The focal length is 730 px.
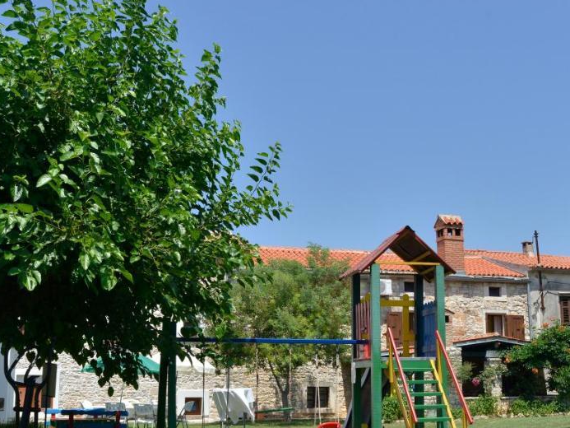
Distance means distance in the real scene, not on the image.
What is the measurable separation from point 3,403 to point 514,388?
19376 mm

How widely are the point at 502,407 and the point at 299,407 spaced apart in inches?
318

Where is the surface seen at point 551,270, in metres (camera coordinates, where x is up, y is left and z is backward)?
(-2.60, -12.25, -33.19)

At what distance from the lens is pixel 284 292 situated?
2647 cm

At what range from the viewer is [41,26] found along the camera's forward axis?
8654 millimetres

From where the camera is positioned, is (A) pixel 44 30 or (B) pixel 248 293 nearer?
(A) pixel 44 30

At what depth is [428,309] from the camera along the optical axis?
40.5 feet

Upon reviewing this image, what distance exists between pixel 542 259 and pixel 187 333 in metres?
29.4

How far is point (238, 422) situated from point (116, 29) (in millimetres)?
17099

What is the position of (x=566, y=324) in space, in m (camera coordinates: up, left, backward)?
(-4.95, -12.58, -32.10)

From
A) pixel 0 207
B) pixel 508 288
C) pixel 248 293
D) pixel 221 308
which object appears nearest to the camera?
pixel 0 207

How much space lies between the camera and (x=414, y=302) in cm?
1344

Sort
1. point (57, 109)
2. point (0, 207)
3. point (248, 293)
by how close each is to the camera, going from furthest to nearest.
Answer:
1. point (248, 293)
2. point (57, 109)
3. point (0, 207)

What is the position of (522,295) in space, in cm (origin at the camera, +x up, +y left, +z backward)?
(-371, -1088, -3300)

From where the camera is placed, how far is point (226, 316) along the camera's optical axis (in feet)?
34.1

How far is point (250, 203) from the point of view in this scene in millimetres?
10353

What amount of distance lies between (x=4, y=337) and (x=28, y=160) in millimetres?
2288

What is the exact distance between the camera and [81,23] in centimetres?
890

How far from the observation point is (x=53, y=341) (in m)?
9.56

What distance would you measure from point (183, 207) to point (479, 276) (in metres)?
25.6

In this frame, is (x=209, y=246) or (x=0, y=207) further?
(x=209, y=246)

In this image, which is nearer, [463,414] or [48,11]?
[48,11]

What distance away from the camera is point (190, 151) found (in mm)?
10036
